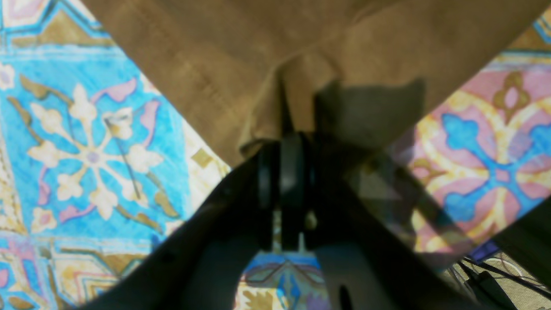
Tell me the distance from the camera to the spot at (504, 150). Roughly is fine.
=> 12 cm from the camera.
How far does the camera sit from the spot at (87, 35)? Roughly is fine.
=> The spot at (87, 35) sits about 12 cm away.
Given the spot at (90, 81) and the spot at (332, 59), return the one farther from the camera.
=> The more distant is the spot at (90, 81).
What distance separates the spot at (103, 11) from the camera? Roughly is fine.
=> Close to 12 cm.
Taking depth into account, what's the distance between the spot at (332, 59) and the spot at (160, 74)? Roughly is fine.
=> Best guess: 7 cm.
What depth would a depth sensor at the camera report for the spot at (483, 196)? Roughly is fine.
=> Somewhere near 12 cm.
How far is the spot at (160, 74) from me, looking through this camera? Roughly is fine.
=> Looks like 12 cm.
